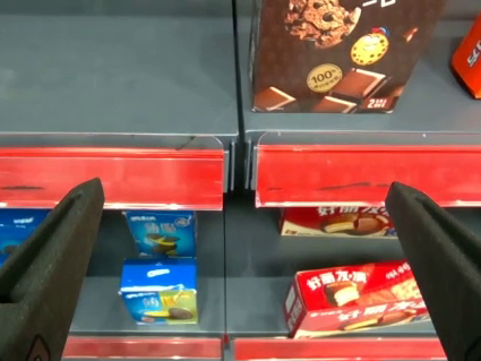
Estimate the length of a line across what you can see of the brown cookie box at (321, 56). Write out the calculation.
Physical size ≈ 9.0 cm
Endpoints: (251, 56), (418, 56)
Size in the image = 418 - 251 = 167 px
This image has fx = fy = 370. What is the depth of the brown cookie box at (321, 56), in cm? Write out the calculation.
Distance = focal length × physical size / size in the image = 370 × 9.0 / 167 = 19.9 cm
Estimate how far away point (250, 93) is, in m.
0.238
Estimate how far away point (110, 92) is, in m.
0.249
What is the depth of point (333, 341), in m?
0.568
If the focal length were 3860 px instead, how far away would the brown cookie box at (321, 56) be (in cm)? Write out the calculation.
Distance = focal length × physical size / size in the image = 3860 × 9.0 / 167 = 208.0 cm
